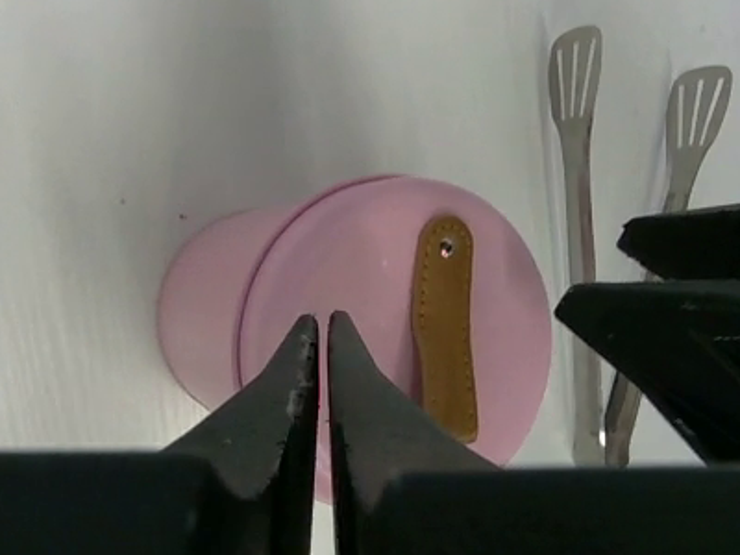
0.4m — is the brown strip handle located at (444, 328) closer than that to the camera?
yep
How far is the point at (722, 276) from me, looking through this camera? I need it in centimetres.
about 21.3cm
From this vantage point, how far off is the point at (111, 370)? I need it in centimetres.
about 33.5cm
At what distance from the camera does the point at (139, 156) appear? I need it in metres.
about 0.338m
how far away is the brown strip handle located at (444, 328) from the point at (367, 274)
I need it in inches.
about 1.1in
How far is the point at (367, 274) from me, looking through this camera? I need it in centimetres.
about 21.5cm
